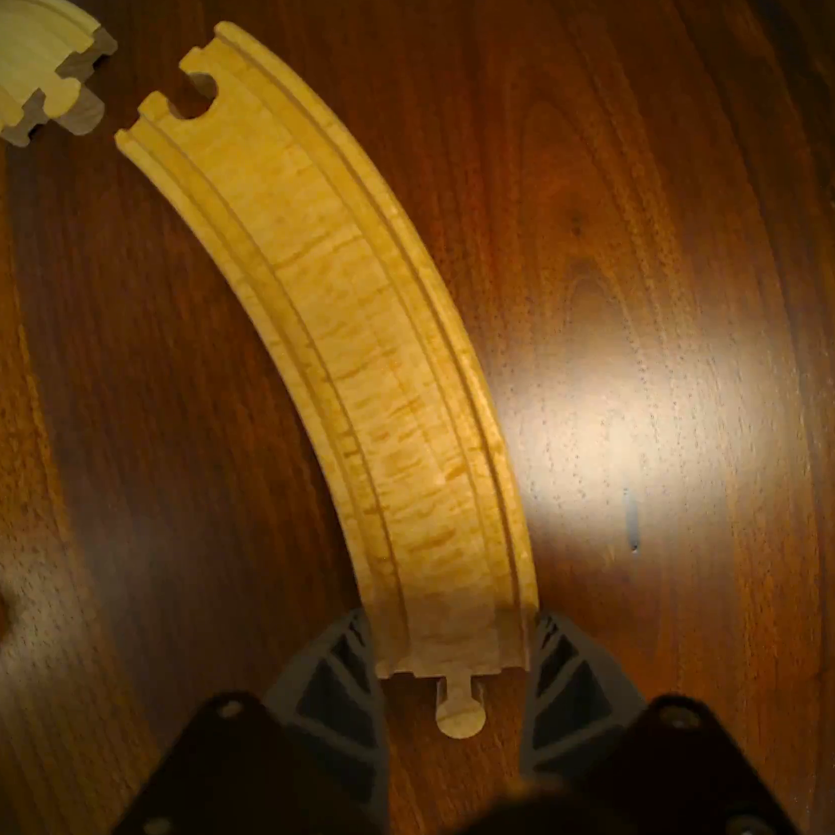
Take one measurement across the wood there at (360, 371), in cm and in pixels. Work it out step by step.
Physical span ~ 3.8 cm
Opposite edges: (295, 404), (461, 322)
Span in the image = sqrt((461 - 295)**2 + (404 - 322)**2) = 185 px
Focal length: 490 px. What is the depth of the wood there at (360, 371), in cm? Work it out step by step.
Depth = focal length * physical span / span in the image = 490 * 3.8 / 185 = 10.1 cm
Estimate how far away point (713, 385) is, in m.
0.115
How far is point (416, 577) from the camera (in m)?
0.106
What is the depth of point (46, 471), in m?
0.116
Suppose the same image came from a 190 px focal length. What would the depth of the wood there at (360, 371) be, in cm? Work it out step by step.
Depth = focal length * physical span / span in the image = 190 * 3.8 / 185 = 3.9 cm
